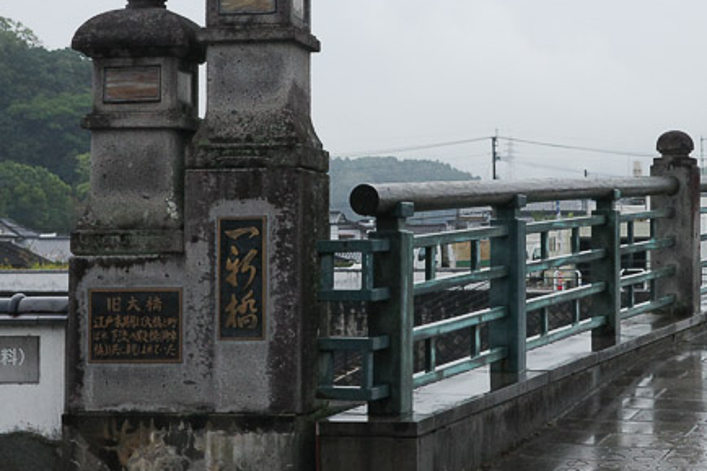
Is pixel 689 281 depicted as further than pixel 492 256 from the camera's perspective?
Yes

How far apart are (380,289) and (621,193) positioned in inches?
150

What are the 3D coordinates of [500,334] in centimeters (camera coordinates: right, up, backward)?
(85, -57, -798)

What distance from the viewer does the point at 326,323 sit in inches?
274

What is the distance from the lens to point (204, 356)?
6.84 metres

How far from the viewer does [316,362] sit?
6.86 meters

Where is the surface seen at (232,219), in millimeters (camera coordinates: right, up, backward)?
(-594, 83, -6824)

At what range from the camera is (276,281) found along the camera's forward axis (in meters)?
6.75

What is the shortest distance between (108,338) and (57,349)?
0.49 metres

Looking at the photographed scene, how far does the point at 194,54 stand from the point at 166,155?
56 cm

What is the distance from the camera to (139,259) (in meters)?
6.95

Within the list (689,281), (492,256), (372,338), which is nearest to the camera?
(372,338)

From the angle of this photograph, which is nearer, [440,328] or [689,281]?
[440,328]

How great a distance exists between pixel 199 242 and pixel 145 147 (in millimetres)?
568

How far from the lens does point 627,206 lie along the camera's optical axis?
1699cm

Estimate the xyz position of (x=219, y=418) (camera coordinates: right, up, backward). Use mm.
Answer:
(-644, -875, -6779)

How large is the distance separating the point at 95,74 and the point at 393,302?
1.98 m

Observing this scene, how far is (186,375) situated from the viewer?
22.5 ft

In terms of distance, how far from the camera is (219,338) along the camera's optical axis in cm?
682

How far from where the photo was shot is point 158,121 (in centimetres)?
695

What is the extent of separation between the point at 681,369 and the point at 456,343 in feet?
57.8

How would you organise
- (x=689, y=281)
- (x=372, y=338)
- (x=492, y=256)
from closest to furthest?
(x=372, y=338) < (x=492, y=256) < (x=689, y=281)
